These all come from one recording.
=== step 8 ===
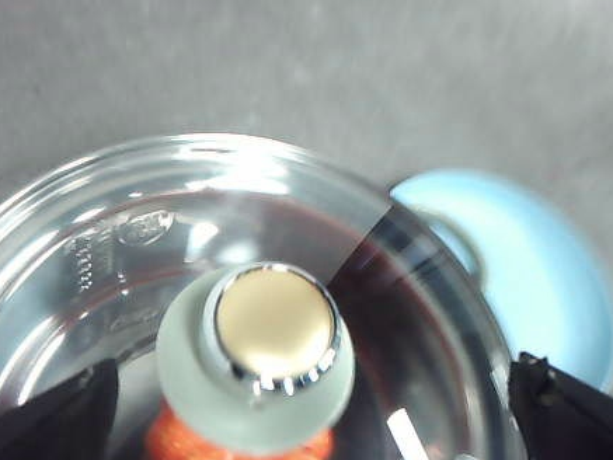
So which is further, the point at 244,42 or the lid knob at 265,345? the point at 244,42
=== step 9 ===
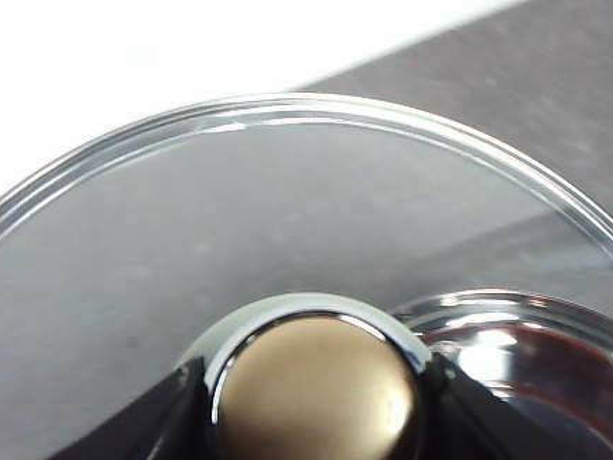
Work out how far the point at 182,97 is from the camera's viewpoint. about 77.4 centimetres
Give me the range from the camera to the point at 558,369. about 37.4 centimetres
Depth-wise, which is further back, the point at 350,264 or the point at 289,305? the point at 350,264
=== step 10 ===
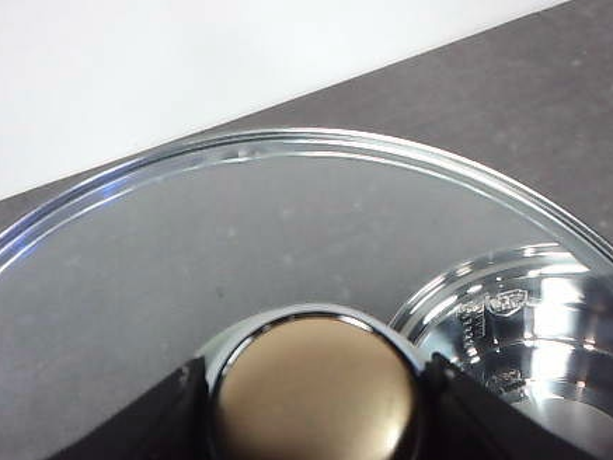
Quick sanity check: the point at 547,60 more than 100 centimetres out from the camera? no
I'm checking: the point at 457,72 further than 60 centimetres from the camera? yes
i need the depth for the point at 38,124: about 78.4 centimetres
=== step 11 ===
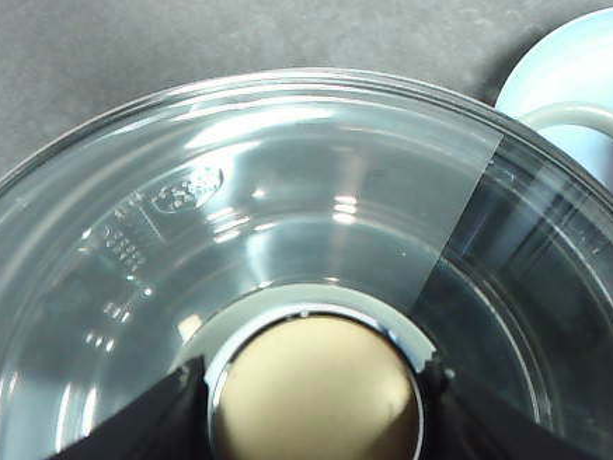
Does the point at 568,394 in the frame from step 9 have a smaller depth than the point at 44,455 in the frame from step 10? yes
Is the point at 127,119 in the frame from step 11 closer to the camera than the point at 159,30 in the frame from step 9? yes
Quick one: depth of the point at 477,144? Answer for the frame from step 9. about 20.2 centimetres
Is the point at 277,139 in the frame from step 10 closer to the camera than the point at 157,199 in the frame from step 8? yes
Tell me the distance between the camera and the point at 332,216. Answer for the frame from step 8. about 31.5 centimetres
